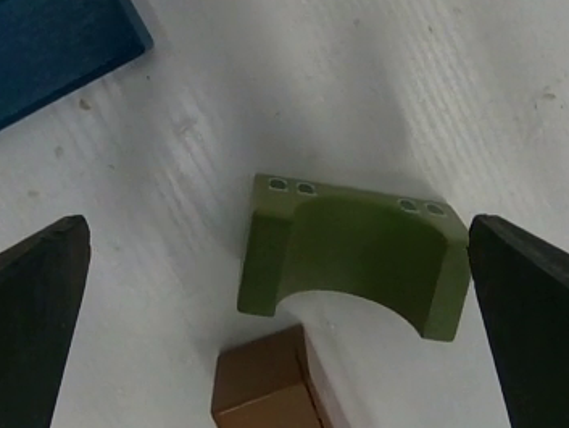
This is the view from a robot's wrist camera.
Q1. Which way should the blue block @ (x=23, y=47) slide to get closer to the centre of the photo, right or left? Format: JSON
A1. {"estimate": "right"}

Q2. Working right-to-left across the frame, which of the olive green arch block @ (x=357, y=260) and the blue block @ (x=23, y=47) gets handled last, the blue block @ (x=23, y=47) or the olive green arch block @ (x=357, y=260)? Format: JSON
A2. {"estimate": "the blue block"}

